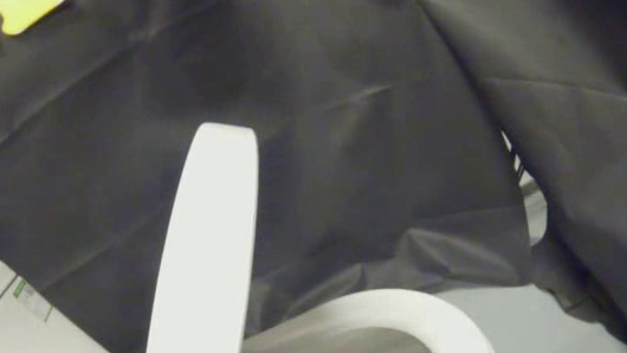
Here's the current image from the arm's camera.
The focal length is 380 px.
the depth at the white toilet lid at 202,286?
13.3 cm
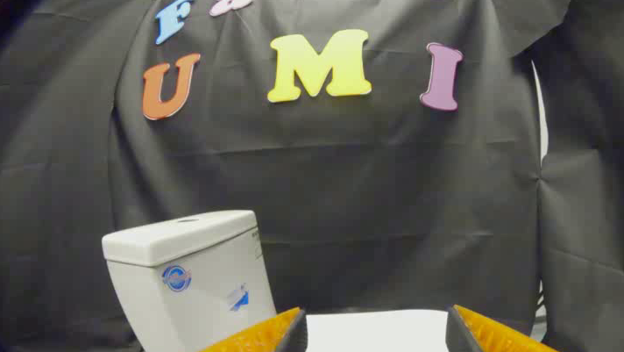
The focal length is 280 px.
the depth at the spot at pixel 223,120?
112.4 cm
